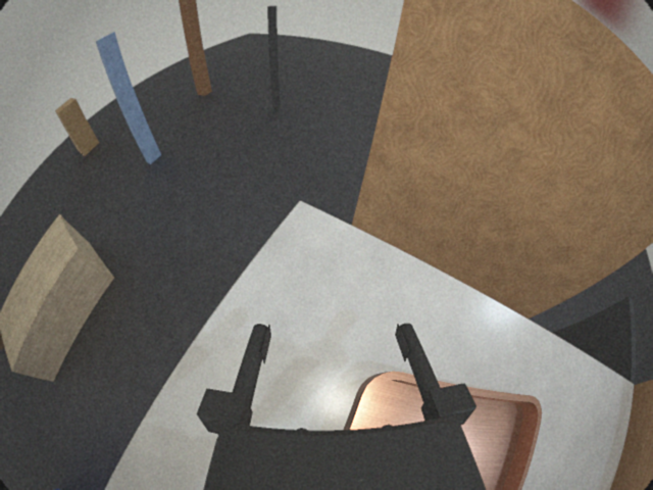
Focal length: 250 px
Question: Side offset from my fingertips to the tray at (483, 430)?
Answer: right by 14.7 cm

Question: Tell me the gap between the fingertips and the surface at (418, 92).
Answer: approx. 43.9 cm

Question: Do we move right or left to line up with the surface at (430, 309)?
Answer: right

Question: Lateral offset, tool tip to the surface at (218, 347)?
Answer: left by 10.2 cm

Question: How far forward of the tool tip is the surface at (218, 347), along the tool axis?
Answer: approx. 2.1 cm

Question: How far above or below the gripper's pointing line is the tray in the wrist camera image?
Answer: down by 11.2 cm

